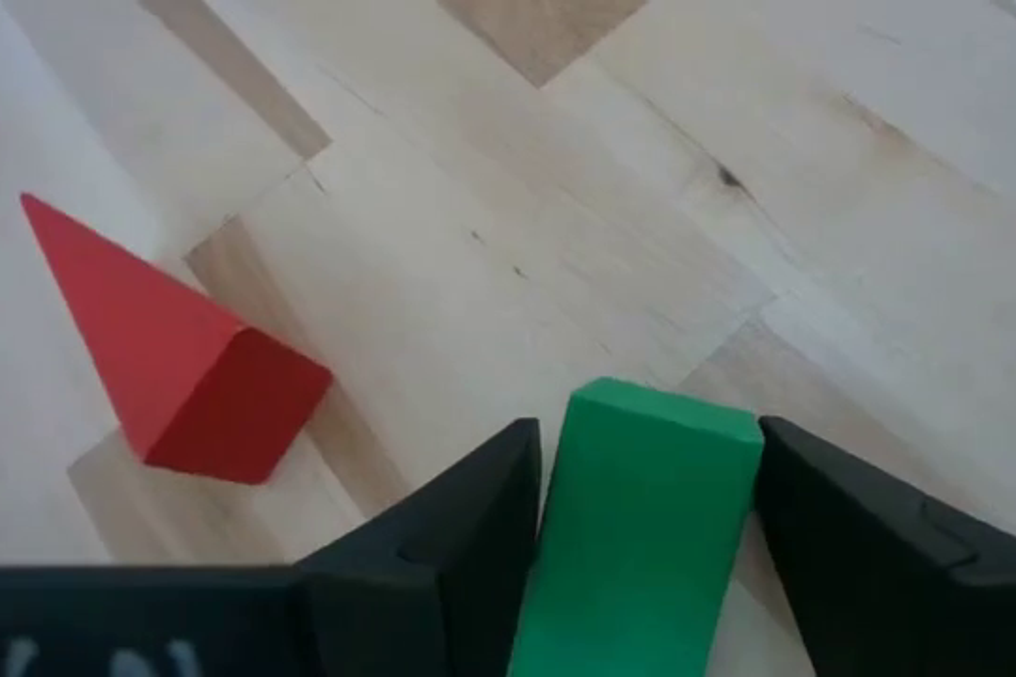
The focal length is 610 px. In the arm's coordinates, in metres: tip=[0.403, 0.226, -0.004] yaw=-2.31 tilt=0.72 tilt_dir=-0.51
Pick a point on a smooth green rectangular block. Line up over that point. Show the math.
Smooth green rectangular block: at (631, 527)
Where the gripper would land: (650, 443)
Gap right in the image: about -0.001 m
Gap up in the image: about -0.015 m
Image right, in the arm's axes = (cos(yaw), sin(yaw)) = (cos(-2.31), sin(-2.31)) = (-0.674, -0.739)
Image up, in the arm's axes = (-sin(yaw), cos(yaw)) = (0.739, -0.674)
Move = gap right * image right + gap up * image up = -0.001 * (-0.674, -0.739) + (-0.015) * (0.739, -0.674) = (-0.010, 0.011) m
Goal = tip + move = (0.403, 0.226) + (-0.010, 0.011) = (0.393, 0.237) m
Distance to move = sqrt((-0.010)^2 + 0.011^2) = 0.015 m
Already lined up (within 0.02 m)? 0.015 < 0.02, so yes
